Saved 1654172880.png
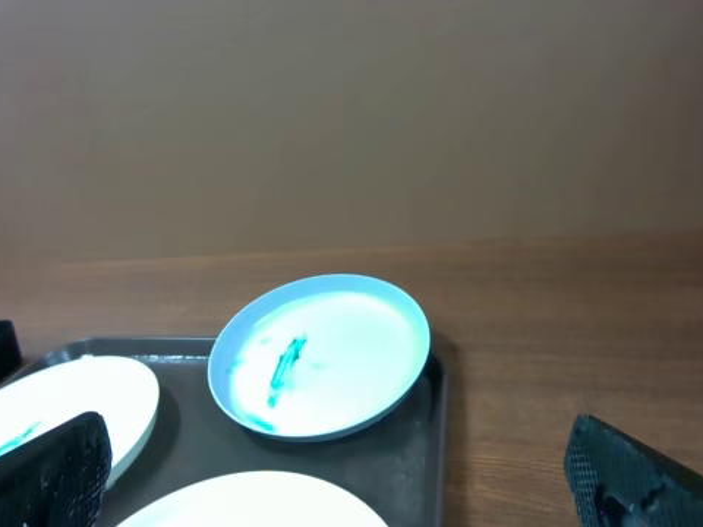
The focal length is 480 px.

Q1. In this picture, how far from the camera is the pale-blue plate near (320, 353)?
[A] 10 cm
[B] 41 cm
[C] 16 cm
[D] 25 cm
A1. [B]

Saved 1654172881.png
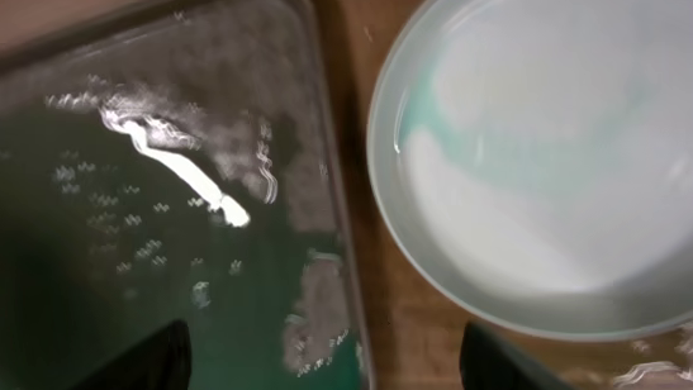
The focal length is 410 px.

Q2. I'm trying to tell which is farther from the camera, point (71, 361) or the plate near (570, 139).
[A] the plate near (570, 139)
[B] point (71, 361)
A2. [B]

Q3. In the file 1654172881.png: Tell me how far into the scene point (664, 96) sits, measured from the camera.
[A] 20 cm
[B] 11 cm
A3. [A]

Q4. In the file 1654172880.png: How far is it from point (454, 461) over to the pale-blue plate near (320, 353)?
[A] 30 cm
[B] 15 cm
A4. [B]

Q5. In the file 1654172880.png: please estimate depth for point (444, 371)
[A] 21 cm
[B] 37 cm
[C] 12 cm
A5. [B]

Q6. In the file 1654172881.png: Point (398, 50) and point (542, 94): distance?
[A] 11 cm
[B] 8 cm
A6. [B]

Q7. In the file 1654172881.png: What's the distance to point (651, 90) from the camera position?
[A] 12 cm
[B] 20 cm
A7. [B]

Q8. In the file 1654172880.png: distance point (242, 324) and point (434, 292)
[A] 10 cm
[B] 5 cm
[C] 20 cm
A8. [C]

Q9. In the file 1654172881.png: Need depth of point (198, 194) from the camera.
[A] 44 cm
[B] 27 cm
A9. [B]

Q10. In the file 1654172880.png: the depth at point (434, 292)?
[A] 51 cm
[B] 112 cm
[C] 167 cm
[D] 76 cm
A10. [A]

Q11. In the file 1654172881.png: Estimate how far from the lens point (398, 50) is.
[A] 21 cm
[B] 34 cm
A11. [A]

